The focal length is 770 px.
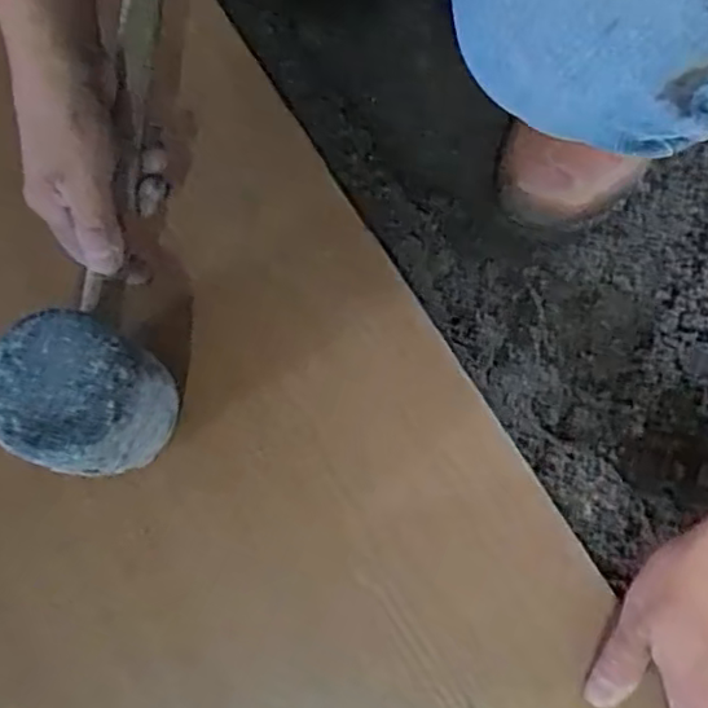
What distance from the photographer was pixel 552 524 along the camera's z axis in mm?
475

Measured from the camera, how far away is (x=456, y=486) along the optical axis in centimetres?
48.1

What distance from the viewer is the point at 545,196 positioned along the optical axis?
53.5cm

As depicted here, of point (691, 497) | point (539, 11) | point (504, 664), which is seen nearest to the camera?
point (539, 11)

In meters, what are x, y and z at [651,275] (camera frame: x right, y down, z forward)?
(0.213, -0.057, 0.553)

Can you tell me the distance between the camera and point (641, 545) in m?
0.504

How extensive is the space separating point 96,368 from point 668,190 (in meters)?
0.441

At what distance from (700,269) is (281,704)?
394 mm

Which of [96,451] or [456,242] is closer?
[96,451]

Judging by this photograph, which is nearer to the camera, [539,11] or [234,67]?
[539,11]

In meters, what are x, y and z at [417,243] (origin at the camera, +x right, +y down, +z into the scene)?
(0.045, -0.078, 0.541)

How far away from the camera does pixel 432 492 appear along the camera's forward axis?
47.9 cm

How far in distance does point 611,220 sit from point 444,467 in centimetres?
23.5

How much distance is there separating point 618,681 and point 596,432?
16.5 centimetres

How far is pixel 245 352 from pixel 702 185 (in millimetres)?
369

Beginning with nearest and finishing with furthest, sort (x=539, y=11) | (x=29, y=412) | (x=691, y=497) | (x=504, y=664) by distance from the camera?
(x=539, y=11) → (x=29, y=412) → (x=504, y=664) → (x=691, y=497)

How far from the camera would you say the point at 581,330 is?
0.555 metres

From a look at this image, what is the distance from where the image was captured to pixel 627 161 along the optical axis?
55.8cm

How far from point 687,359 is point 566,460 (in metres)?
0.110

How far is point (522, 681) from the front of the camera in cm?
45.3

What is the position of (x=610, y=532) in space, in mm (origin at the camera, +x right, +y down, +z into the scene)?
(161, 112, 494)

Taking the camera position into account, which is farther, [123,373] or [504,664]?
[504,664]

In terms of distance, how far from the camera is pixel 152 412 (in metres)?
0.409
